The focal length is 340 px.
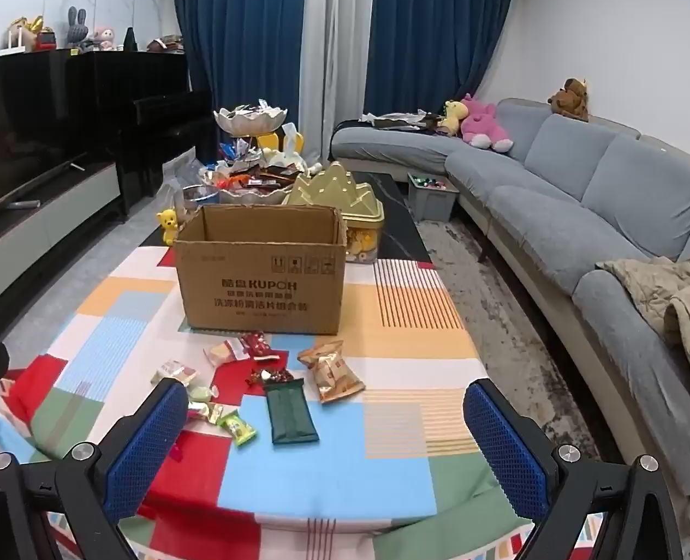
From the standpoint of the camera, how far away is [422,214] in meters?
1.960

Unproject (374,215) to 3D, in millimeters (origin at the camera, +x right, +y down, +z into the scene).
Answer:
(58, -127, 650)

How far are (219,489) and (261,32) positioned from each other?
9.836 ft

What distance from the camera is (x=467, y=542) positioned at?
9.21 inches

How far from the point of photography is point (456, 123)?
244.6 centimetres

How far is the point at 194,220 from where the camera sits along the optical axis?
0.483m

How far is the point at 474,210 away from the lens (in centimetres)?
165.8

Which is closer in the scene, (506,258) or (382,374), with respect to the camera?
(382,374)

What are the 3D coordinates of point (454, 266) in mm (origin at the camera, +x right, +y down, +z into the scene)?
(525, -65, 1548)

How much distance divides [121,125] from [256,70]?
134.7 cm

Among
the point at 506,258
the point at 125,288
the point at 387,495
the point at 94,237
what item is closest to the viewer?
the point at 387,495

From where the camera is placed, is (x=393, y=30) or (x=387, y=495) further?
(x=393, y=30)

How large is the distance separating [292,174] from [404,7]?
8.302 ft

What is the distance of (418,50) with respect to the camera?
2.358m

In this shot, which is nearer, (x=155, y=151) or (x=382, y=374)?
(x=382, y=374)

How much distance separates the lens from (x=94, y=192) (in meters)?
1.379

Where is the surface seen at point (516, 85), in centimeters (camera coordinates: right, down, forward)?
(159.5, -176.2, 241.1)

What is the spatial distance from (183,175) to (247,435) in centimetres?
70.7

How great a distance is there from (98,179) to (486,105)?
2965mm

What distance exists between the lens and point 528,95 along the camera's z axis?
2.241 meters

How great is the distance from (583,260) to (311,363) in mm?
899

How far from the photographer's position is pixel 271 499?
286 millimetres

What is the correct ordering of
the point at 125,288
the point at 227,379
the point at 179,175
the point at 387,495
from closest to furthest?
the point at 387,495 < the point at 227,379 < the point at 125,288 < the point at 179,175
